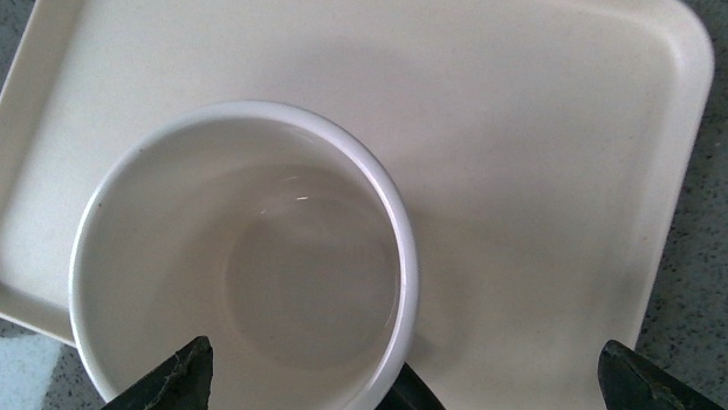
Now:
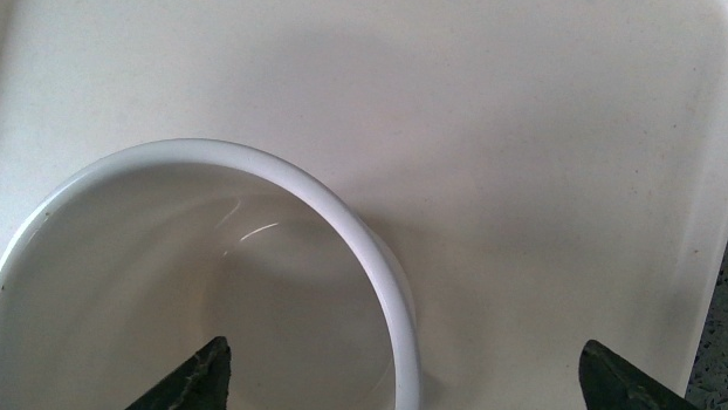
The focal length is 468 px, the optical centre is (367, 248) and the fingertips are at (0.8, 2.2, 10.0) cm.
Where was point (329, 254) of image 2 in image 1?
[340, 224]
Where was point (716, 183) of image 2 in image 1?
[662, 184]
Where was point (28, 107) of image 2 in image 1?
[87, 92]
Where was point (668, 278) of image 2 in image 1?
[622, 260]
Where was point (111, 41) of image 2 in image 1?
[165, 42]
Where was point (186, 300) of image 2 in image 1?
[216, 254]
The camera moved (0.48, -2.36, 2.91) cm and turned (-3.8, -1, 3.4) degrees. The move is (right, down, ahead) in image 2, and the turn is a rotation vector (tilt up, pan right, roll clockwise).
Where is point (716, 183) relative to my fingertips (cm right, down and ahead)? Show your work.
Match in image 1: (662, 184)
Lens distortion: small
Corrected for the turn = (662, 184) rotated by (3.8, 1, -3.4) degrees = (672, 133)
Parallax in y = 133 - 183 = -50 px
Pixels from centre = 133 - 248 = -115 px
Depth = (focal length * move down - pixels from centre * move ahead) / parallax = (468 * (-2.36) - (-115) * 2.91) / (-50) = (-1104.48 - (-334.65)) / (-50) = -769.83 / (-50) = 15.4 cm
Right of the camera ~ 11.7 cm
Down from the camera ~ -2.1 cm
From the fingertips = (right, down, depth) - fingertips = (11.7, -2.1, 15.4) - (0.8, 2.2, 10.0) = (10.9, -4.3, 5.4) cm
Between the fingers? no
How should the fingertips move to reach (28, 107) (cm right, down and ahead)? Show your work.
Match in image 1: (87, 92)
Lens distortion: small
Corrected for the turn = (87, 92) rotated by (3.8, 1, -3.4) degrees = (82, 76)
Parallax in x = 82 - 28 = 54 px
Pixels from centre = 82 - 367 = -285 px
Depth = (focal length * move right - pixels from centre * move ahead) / parallax = (468 * 0.48 - (-285) * 2.91) / 54 = (224.64 - (-829.35)) / 54 = 1053.99 / 54 = 19.5 cm
Right of the camera ~ -14.4 cm
Down from the camera ~ -5.9 cm
From the fingertips = (right, down, depth) - fingertips = (-14.4, -5.9, 19.5) - (0.8, 2.2, 10.0) = (-15.2, -8.1, 9.5) cm
Between the fingers? no
